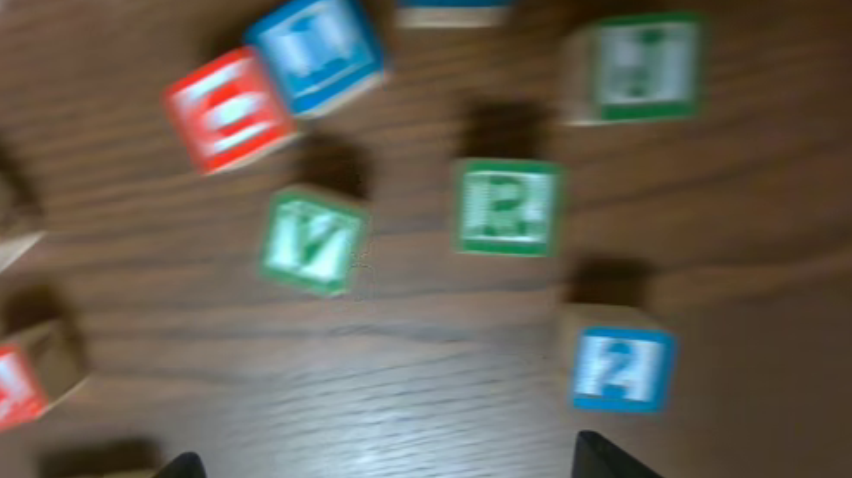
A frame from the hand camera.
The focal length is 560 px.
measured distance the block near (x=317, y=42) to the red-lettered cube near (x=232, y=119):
36 mm.
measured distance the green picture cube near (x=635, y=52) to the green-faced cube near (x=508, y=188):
53 mm.
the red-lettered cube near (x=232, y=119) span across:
33 mm.
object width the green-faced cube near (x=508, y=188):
31 mm.
